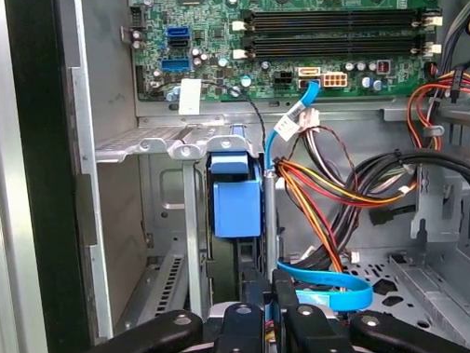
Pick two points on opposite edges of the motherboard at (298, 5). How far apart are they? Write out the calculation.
Real span ~ 24.2 cm
Opposite edges: (129, 7), (436, 4)
Apparent span = sqrt((436 - 129)**2 + (7 - 4)**2) = 307 px
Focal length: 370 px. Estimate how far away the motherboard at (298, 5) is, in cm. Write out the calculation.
Distance from the camera = focal length * real span / apparent span = 370 * 24.2 / 307 = 29.2 cm
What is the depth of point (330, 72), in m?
0.295
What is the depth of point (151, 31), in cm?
29.0
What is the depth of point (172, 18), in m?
0.290
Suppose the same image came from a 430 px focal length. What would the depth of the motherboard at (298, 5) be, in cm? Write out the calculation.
Distance from the camera = focal length * real span / apparent span = 430 * 24.2 / 307 = 33.9 cm
